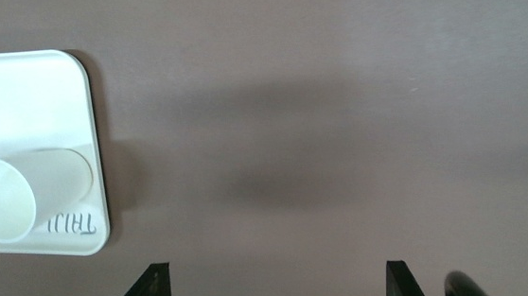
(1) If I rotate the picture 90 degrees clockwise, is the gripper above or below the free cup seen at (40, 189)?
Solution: below
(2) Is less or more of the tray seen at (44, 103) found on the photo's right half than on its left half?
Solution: less
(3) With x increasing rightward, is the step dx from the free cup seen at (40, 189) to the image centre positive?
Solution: yes
